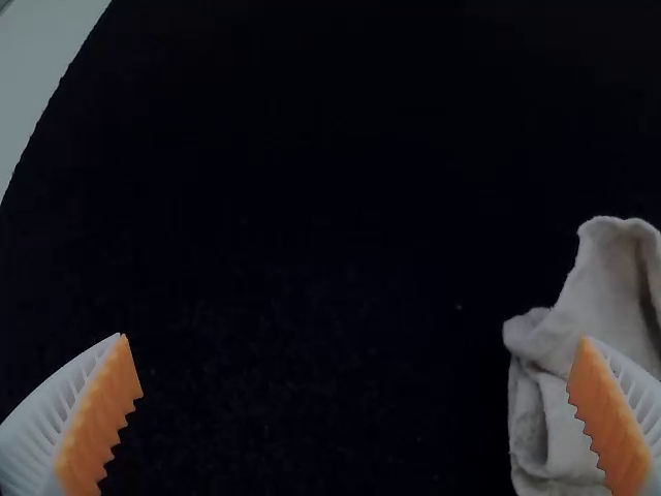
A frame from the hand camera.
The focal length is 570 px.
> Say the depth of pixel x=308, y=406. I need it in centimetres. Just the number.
27.9
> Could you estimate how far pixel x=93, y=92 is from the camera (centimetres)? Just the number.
41.3
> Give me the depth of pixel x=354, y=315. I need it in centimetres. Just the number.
31.2
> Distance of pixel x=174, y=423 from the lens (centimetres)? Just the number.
26.6
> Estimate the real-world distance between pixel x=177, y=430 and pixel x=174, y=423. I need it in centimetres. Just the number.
0.4
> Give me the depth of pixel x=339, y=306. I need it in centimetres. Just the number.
31.4
